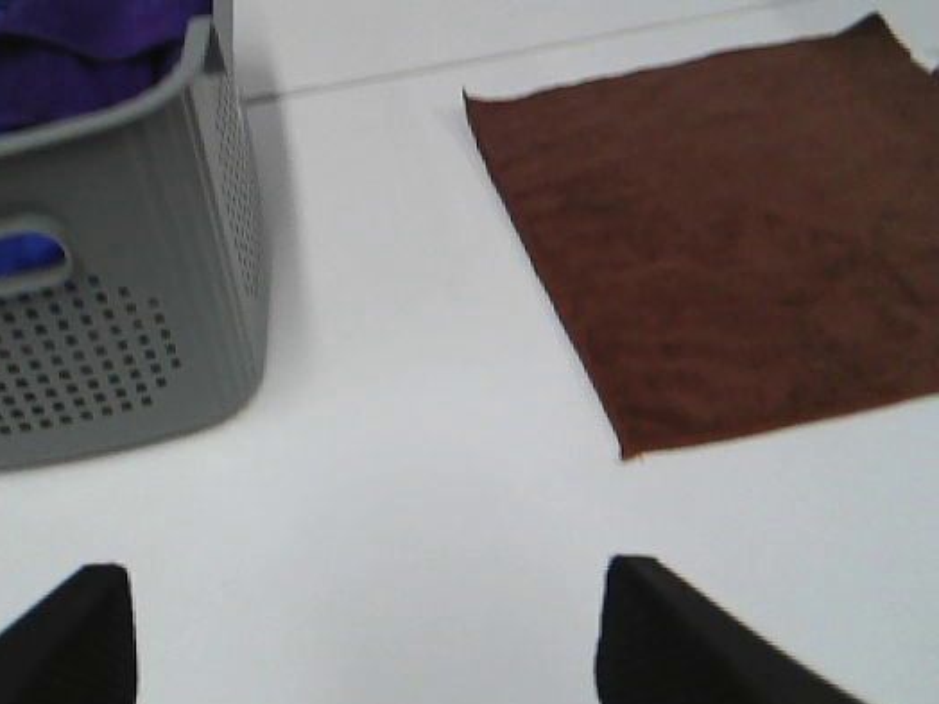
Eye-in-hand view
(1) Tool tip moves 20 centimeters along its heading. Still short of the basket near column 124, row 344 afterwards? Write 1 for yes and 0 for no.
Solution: 1
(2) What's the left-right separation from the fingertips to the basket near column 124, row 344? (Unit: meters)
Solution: left by 0.110 meters
